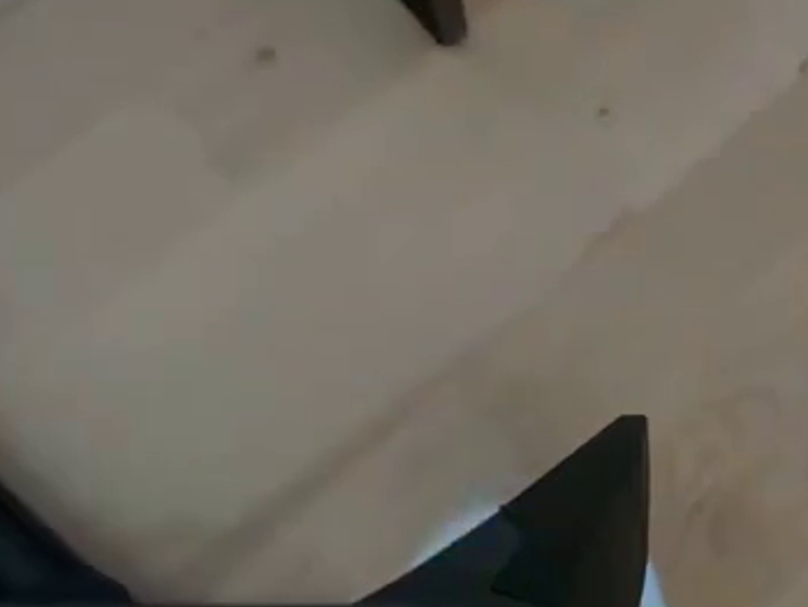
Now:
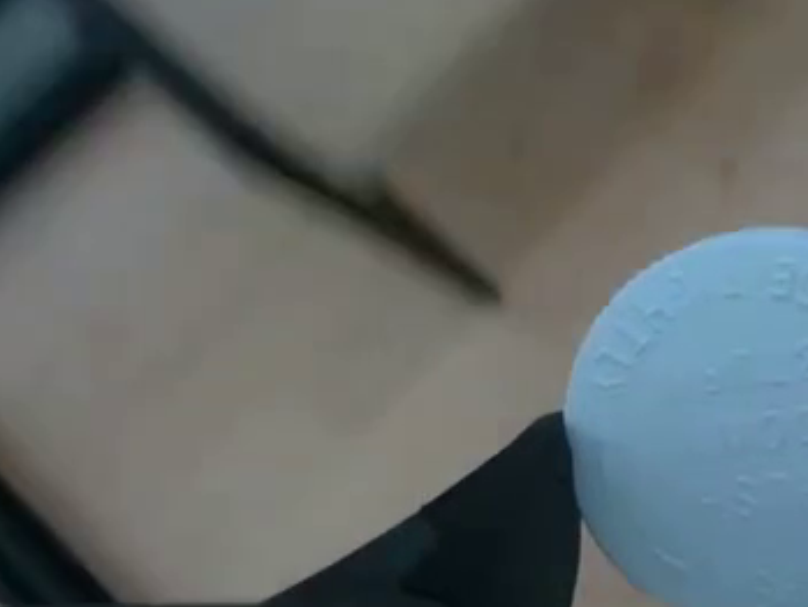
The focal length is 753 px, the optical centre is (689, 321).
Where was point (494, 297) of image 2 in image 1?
[461, 34]
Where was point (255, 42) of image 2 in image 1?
out of view
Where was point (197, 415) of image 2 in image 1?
[12, 112]
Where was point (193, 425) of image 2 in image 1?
[3, 123]
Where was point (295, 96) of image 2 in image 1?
out of view
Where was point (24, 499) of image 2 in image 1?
out of view
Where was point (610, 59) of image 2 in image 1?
out of view
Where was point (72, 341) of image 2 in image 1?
out of view
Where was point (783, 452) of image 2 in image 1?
out of view
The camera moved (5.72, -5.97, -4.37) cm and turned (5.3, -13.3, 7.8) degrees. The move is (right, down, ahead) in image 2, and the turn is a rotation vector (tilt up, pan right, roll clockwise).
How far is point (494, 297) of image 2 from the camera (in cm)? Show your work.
In image 1: (461, 34)
Lens distortion: small
Without the rotation = (461, 34) rotated by (-5.3, 13.3, -7.8) degrees = (616, 142)
Shift in y = 142 - 297 = -155 px
Pixels from centre = 142 - 321 = -179 px
Depth = (focal length * move down - pixels from centre * move ahead) / shift = (753 * (-5.97) - (-179) * (-4.37)) / (-155) = (-4495.41 - 782.23) / (-155) = -5277.64 / (-155) = 34.0 cm
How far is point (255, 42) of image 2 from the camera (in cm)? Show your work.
In image 1: out of view, so can't triangulate
Estimated depth ~ 37.0 cm
